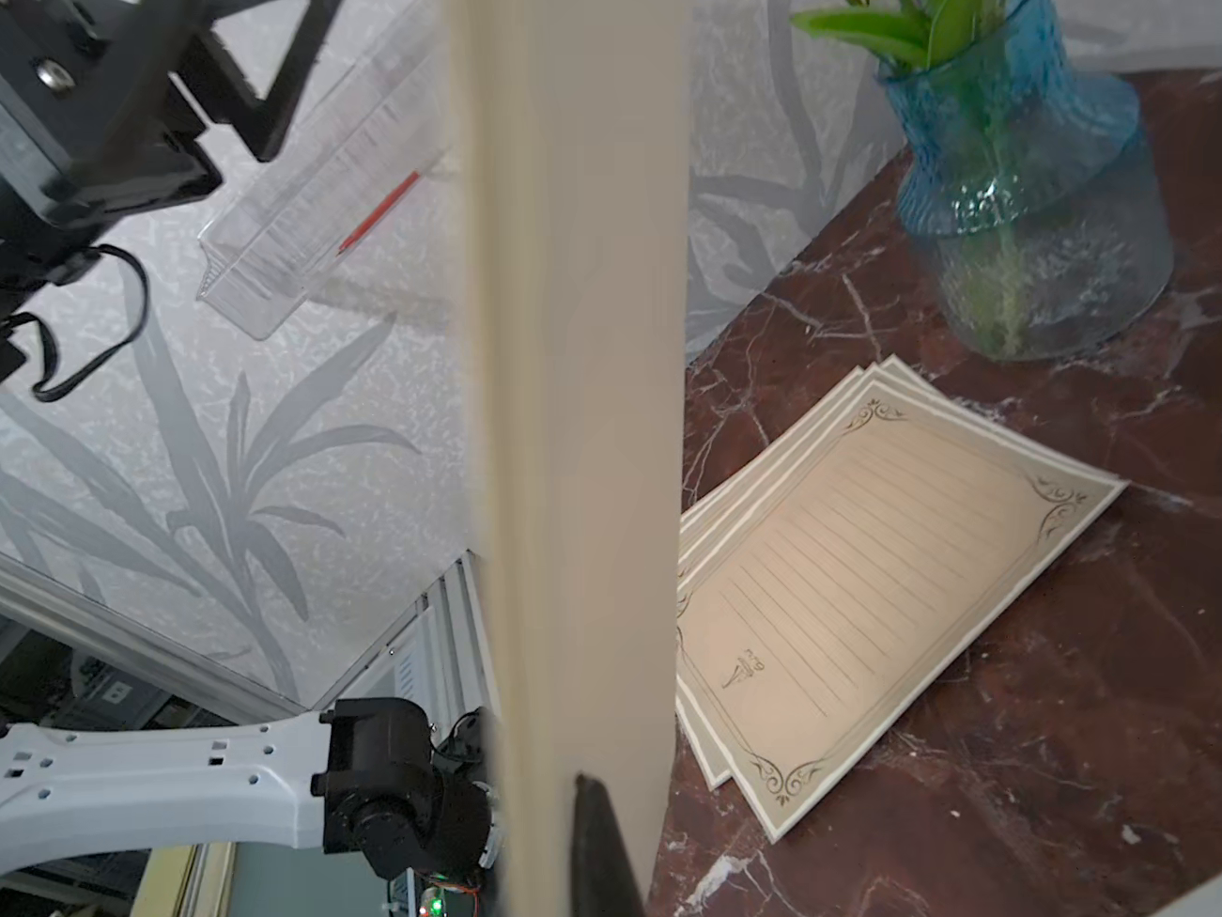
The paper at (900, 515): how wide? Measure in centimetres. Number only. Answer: 26.8
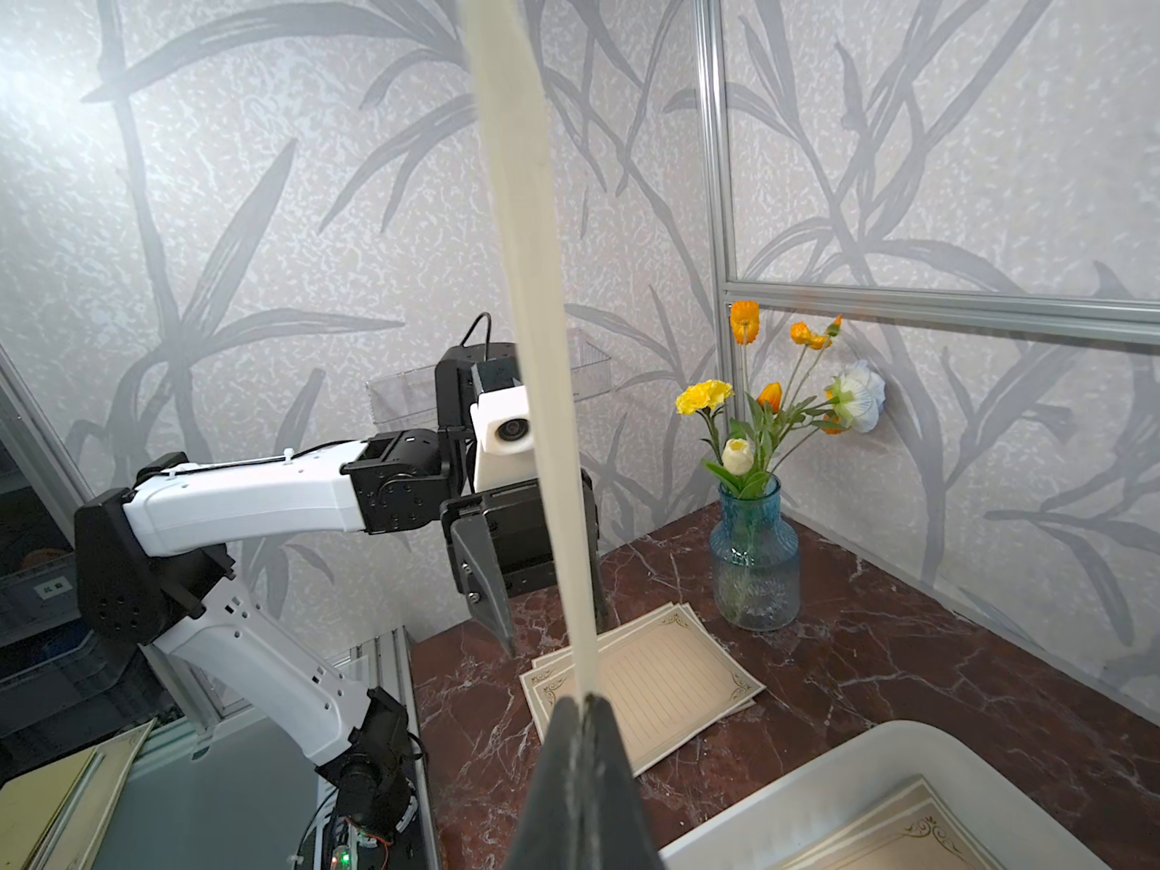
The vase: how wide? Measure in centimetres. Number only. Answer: 11.5
